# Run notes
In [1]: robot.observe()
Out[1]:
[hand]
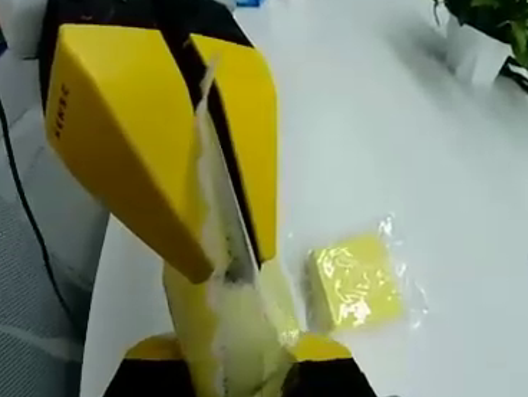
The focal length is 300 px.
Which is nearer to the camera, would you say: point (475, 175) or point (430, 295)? point (430, 295)
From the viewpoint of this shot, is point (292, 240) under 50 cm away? yep
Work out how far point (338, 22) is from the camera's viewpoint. about 65.7 cm
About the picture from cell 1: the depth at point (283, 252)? about 32.9 cm
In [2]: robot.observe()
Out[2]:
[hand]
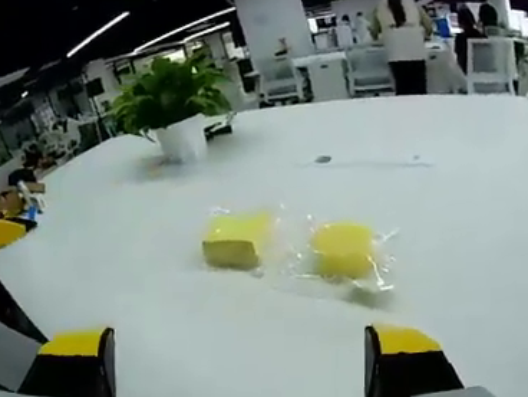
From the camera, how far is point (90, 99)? about 514.3 cm
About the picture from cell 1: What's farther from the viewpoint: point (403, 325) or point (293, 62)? point (293, 62)
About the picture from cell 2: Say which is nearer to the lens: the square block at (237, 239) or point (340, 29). the square block at (237, 239)
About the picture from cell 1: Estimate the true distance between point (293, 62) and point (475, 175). about 38.4 cm
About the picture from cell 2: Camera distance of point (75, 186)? about 107.8 cm
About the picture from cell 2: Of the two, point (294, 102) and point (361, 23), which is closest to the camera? point (294, 102)
